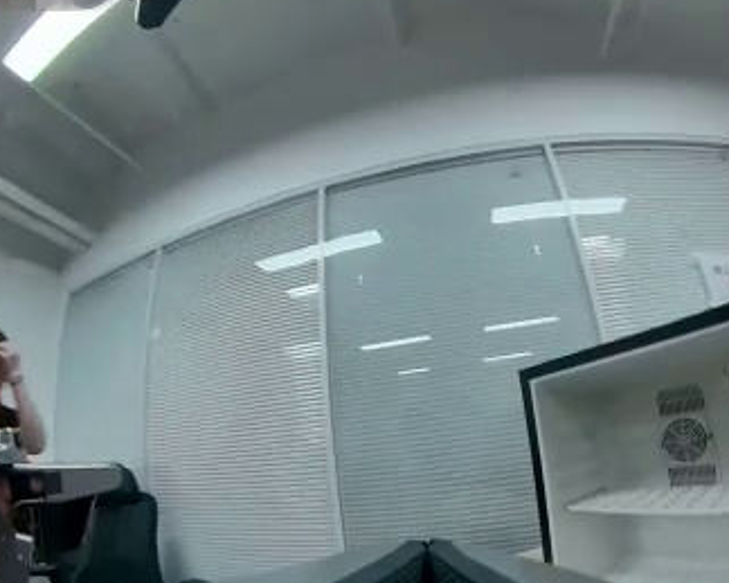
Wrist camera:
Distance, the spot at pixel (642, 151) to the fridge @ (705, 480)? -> The direct distance between the spot at pixel (642, 151) and the fridge @ (705, 480) works out to 1.66 m.
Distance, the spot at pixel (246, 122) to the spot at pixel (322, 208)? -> The actual distance between the spot at pixel (246, 122) and the spot at pixel (322, 208) is close to 1.16 m.
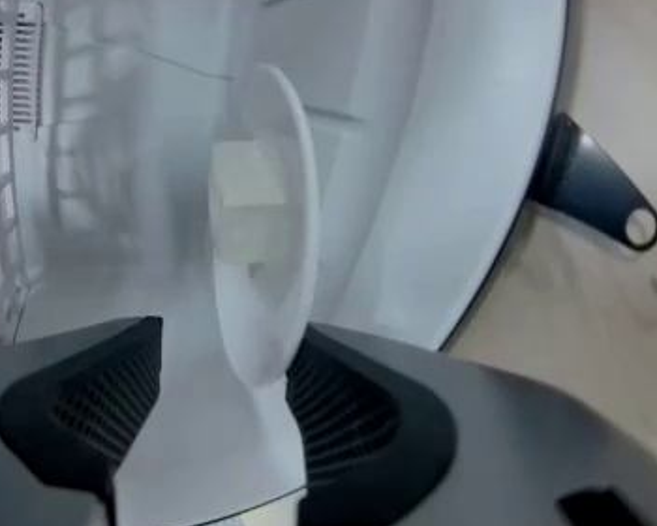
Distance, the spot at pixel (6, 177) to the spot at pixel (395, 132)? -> The direct distance between the spot at pixel (6, 177) and the spot at pixel (395, 132) works out to 0.23 m.
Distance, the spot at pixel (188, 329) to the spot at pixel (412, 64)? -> The actual distance between the spot at pixel (188, 329) and the spot at pixel (412, 64) is close to 0.22 m.
